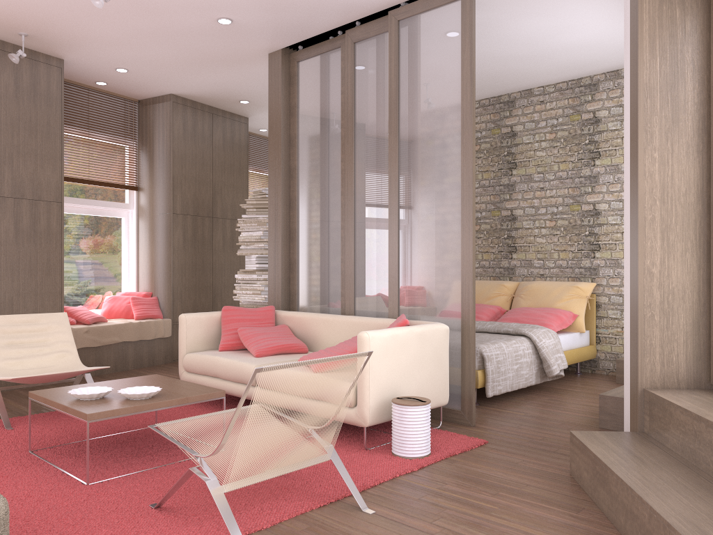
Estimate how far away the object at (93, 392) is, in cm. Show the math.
Endpoints: (68, 392), (112, 389)
Real size: about 26.0 cm
Size in the image = sqrt((112 - 68)^2 + (392 - 389)^2) = 44 px
Focal length: about 620 px
Distance from the camera = focal length * real size / size in the image = 620 * 26.0 / 44 = 366.4 cm
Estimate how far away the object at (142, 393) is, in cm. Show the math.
Endpoints: (118, 391), (160, 391)
Real size: about 24.6 cm
Size in the image = 160 - 118 = 42 px
Distance from the camera = focal length * real size / size in the image = 620 * 24.6 / 42 = 363.1 cm
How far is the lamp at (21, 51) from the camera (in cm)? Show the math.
Endpoints: (28, 34), (13, 62)
Real size: about 28.2 cm
Size in the image = sqrt((28 - 13)^2 + (62 - 34)^2) = 32 px
Distance from the camera = focal length * real size / size in the image = 620 * 28.2 / 32 = 546.4 cm
